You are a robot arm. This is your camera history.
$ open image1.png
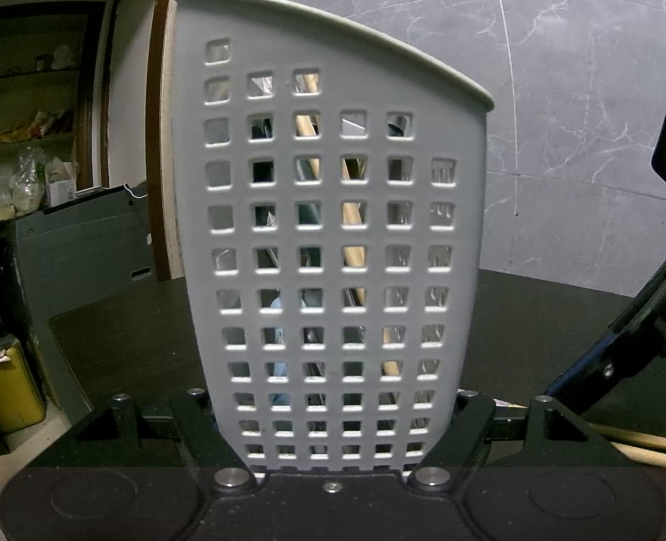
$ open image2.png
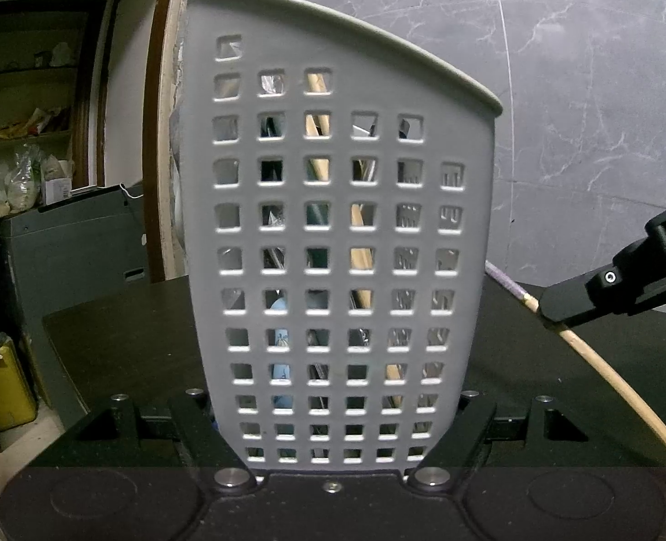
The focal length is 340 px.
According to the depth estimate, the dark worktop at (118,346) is 9 inches from the camera.
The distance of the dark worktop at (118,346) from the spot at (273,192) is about 9 inches.
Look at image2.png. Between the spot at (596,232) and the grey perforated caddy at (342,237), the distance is 19 inches.
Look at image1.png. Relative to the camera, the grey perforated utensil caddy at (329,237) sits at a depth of 3 inches.
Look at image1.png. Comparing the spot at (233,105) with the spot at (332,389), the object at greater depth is the spot at (332,389).
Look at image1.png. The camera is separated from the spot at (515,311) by 11 inches.
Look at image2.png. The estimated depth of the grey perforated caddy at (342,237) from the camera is 3 inches.
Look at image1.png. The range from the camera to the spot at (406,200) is 3 inches.
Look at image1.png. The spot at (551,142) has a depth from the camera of 16 inches.
